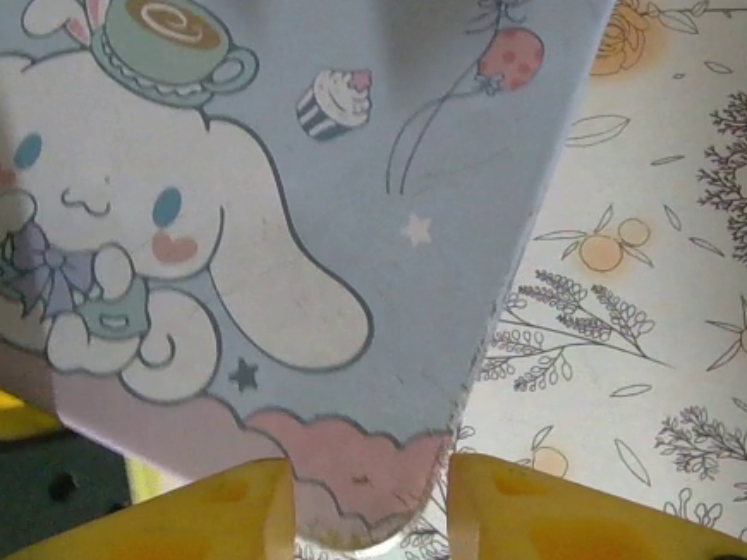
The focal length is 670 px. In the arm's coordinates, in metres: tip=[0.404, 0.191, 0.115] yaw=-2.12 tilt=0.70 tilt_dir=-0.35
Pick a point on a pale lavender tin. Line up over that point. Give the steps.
Pale lavender tin: pixel (239, 133)
Going straight down, the gripper lands at: (376, 485)
Error right in the picture ≈ -0.022 m
Error up in the picture ≈ 0.058 m
Picture right, in the arm's axes = (cos(yaw), sin(yaw)) = (cos(-2.12), sin(-2.12)) = (-0.522, -0.853)
Picture up, in the arm's axes = (-sin(yaw), cos(yaw)) = (0.853, -0.522)
Move = error right * picture right + error up * picture up = -0.022 * (-0.522, -0.853) + 0.058 * (0.853, -0.522) = (0.061, -0.012) m
Target = tip + move = (0.404, 0.191) + (0.061, -0.012) = (0.465, 0.179) m
Length of the move = sqrt(0.061^2 + (-0.012)^2) = 0.062 m
Lined up to begin with (within 0.02 m)? 0.062 >= 0.02, so no
